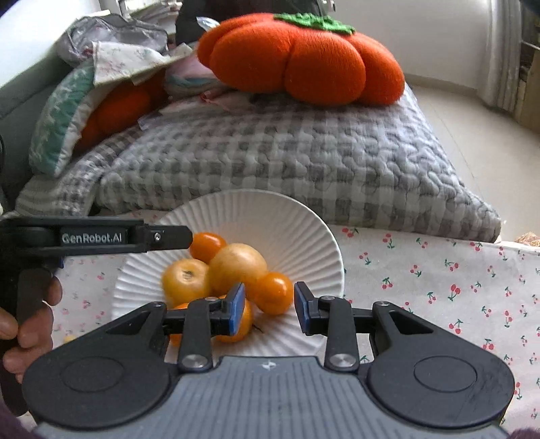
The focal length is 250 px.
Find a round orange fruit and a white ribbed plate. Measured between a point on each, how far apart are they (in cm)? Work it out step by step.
Round orange fruit: at (205, 246), depth ≈ 22.8 cm
White ribbed plate: at (297, 244), depth ≈ 22.2 cm
Gap in the image plane ≈ 8.4 cm
Depth gap = 22.8 − 22.2 = 0.6 cm
Straight-line distance = √(gap in the image plane² + depth gap²) = √(8.4² + 0.6²) = 8.4 cm
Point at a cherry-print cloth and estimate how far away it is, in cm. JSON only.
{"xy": [477, 290], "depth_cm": 18.1}
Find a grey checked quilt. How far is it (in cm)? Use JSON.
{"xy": [362, 166], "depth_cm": 24.6}
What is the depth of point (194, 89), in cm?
45.2
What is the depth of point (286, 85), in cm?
30.1
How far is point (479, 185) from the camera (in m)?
0.749
